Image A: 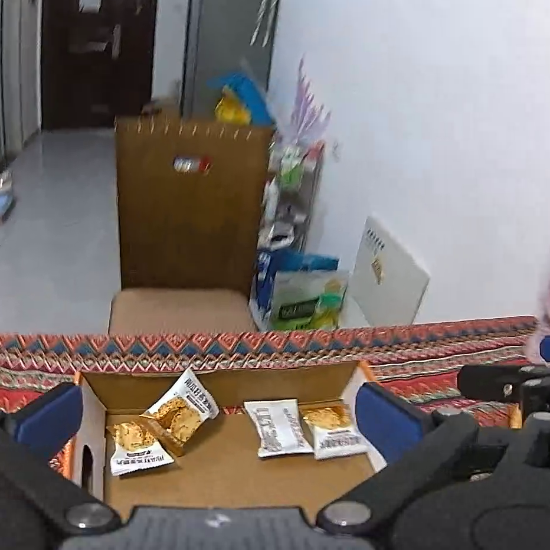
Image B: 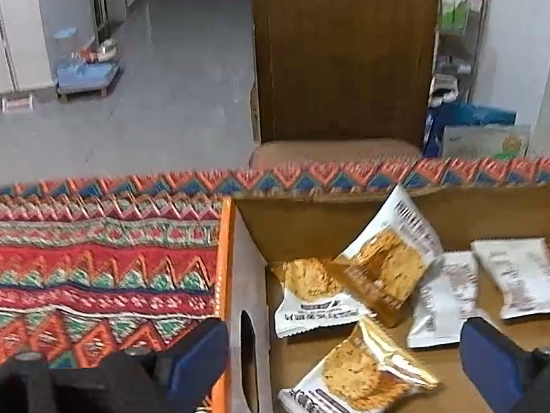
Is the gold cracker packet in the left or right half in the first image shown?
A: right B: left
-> B
